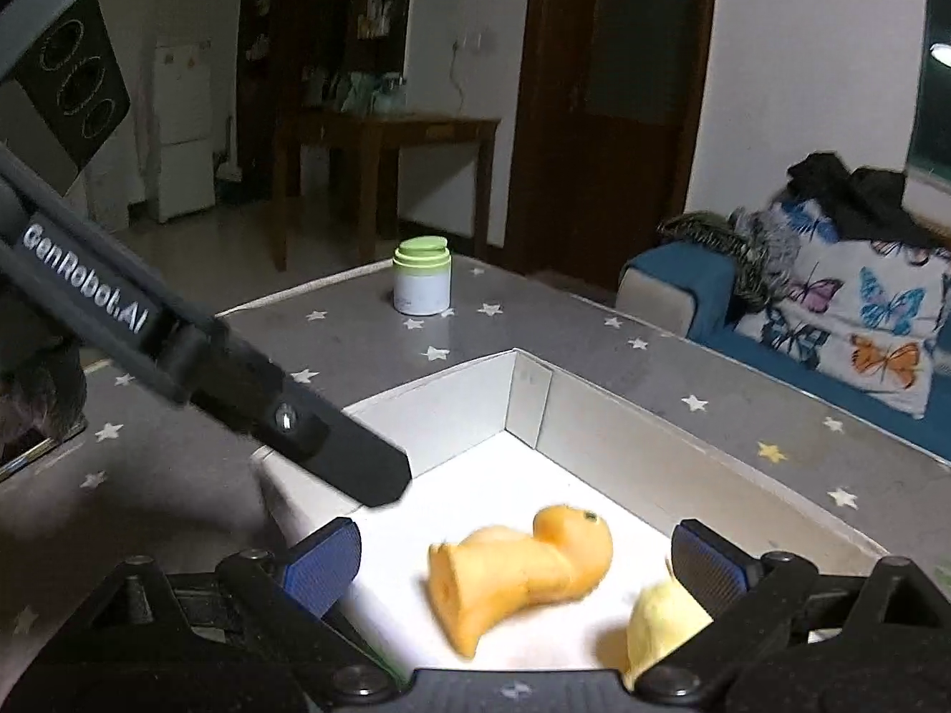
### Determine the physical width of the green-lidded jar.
About 6.1 centimetres

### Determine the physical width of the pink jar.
No pink jar visible

